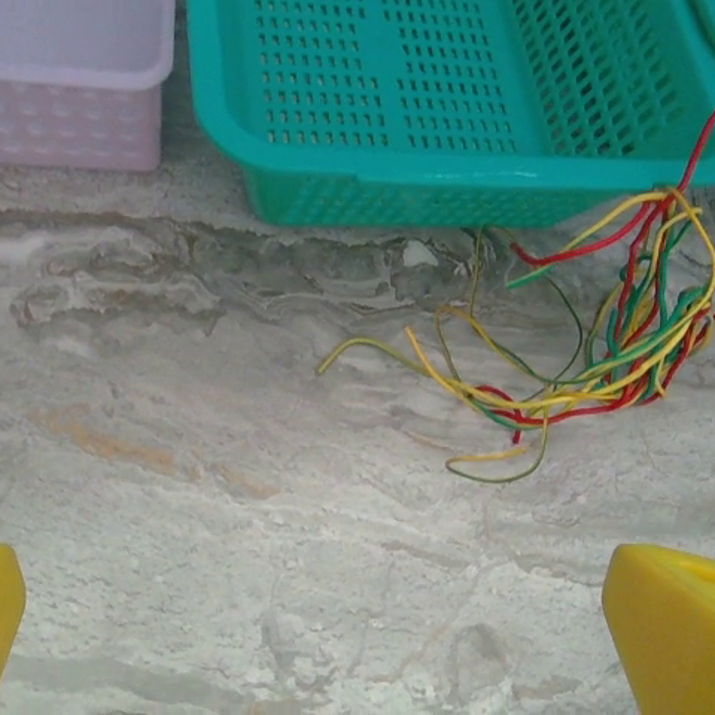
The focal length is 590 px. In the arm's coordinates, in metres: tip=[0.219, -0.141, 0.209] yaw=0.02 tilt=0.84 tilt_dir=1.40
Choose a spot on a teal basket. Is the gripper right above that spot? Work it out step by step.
Teal basket: at (364, 112)
Where the gripper would land: (229, 583)
Offset right in the image ~ 0.073 m
Offset up in the image ~ 0.281 m
Image right, in the arm's axes = (cos(yaw), sin(yaw)) = (cos(0.02), sin(0.02)) = (1.000, 0.020)
Image up, in the arm's axes = (-sin(yaw), cos(yaw)) = (-0.020, 1.000)
Move = offset right * image right + offset up * image up = 0.073 * (1.000, 0.020) + 0.281 * (-0.020, 1.000) = (0.067, 0.282) m
Goal = tip + move = (0.219, -0.141) + (0.067, 0.282) = (0.286, 0.141) m
Length of the move = sqrt(0.067**2 + 0.282**2) = 0.290 m
Lined up (within 0.02 m)? 0.290 >= 0.02, so no
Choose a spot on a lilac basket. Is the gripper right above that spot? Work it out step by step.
Lilac basket: at (33, 82)
Where the gripper would land: (229, 583)
Offset right in the image ~ -0.097 m
Offset up in the image ~ 0.197 m
Image right, in the arm's axes = (cos(yaw), sin(yaw)) = (cos(0.02), sin(0.02)) = (1.000, 0.020)
Image up, in the arm's axes = (-sin(yaw), cos(yaw)) = (-0.020, 1.000)
Move = offset right * image right + offset up * image up = -0.097 * (1.000, 0.020) + 0.197 * (-0.020, 1.000) = (-0.101, 0.195) m
Goal = tip + move = (0.219, -0.141) + (-0.101, 0.195) = (0.118, 0.054) m
Length of the move = sqrt((-0.101)**2 + 0.195**2) = 0.220 m
Lined up (within 0.02 m)? 0.220 >= 0.02, so no
